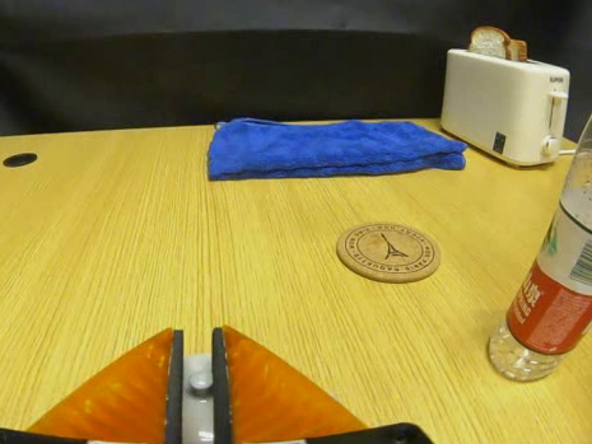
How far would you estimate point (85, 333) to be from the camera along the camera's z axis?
220 mm

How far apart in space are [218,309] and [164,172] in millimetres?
266

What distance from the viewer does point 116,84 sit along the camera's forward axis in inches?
22.56

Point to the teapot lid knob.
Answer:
(197, 368)

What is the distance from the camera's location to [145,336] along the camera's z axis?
22.9 centimetres

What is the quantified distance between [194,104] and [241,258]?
407mm

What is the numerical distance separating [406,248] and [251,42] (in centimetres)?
43.8

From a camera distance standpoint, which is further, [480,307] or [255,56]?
[255,56]

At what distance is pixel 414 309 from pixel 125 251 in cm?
23.0

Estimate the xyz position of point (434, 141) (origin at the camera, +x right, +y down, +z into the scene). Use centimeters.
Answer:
(19.4, -11.6, 52.1)

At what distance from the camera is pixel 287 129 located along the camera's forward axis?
21.99 inches

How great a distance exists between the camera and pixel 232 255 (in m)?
0.320

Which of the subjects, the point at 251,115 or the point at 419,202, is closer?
the point at 419,202

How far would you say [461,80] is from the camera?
556 mm

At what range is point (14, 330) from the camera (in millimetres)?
206

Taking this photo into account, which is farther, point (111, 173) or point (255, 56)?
point (255, 56)

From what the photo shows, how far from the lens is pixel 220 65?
0.580 metres

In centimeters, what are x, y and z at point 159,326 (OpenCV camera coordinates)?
(-8.3, 7.8, 23.9)
